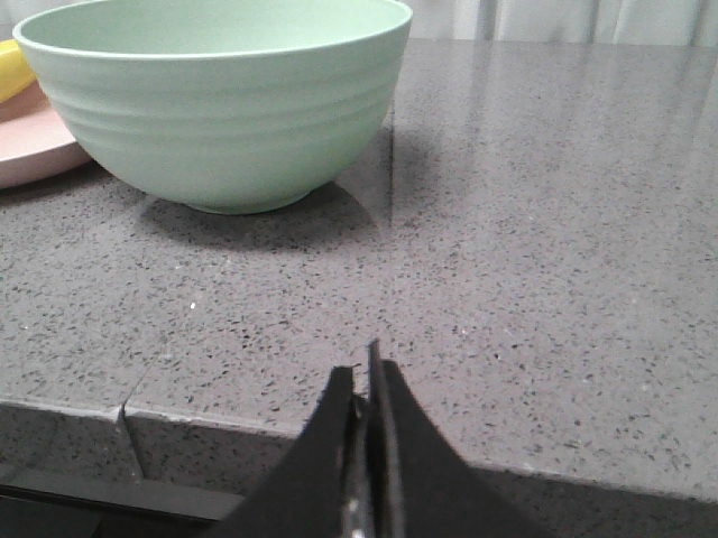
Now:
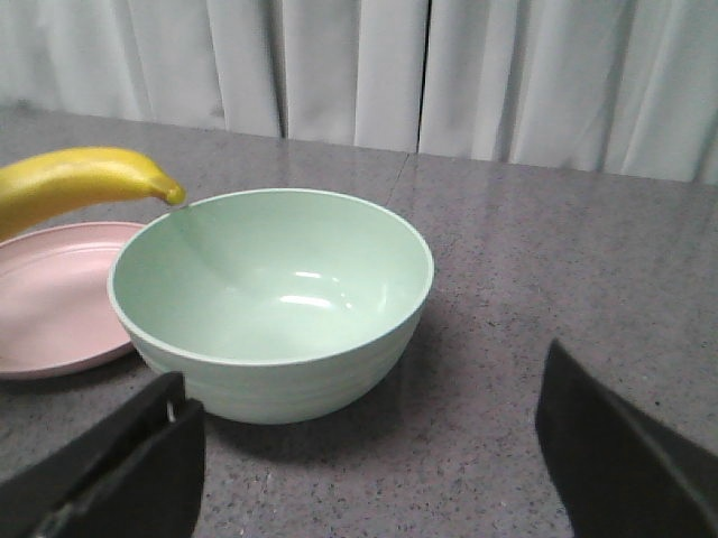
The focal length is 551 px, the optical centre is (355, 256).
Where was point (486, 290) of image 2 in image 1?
[475, 121]
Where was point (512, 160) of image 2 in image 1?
[496, 38]
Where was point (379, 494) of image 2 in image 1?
[361, 269]
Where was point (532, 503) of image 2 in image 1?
[543, 266]
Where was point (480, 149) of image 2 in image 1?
[462, 31]
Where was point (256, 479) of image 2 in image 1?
[212, 264]
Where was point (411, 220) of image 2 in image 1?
hidden
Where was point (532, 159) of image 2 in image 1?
[517, 37]
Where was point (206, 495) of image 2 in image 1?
[150, 279]
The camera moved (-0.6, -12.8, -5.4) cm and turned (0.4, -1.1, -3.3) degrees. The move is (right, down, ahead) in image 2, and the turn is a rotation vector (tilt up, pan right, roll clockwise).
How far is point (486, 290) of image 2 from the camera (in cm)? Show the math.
Same point in image 1: (475, 121)
Lens distortion: small
Without the rotation = (475, 121) rotated by (-0.4, 1.1, 3.3) degrees = (493, 132)
Shift in y = 132 - 290 = -158 px
Pixels from centre = 132 - 256 = -124 px
Depth = (focal length * move down - pixels from centre * move ahead) / shift = (551 * (-12.8) - (-124) * (-5.4)) / (-158) = (-7052.8 - 669.6) / (-158) = -7722.4 / (-158) = 48.9 cm
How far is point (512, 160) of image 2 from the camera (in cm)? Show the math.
Same point in image 1: (496, 38)
Lens distortion: small
Without the rotation = (496, 38) rotated by (-0.4, 1.1, 3.3) degrees = (519, 50)
Shift in y = 50 - 160 = -110 px
Pixels from centre = 50 - 256 = -206 px
Depth = (focal length * move down - pixels from centre * move ahead) / shift = (551 * (-12.8) - (-206) * (-5.4)) / (-110) = (-7052.8 - 1112.4) / (-110) = -8165.2 / (-110) = 74.2 cm
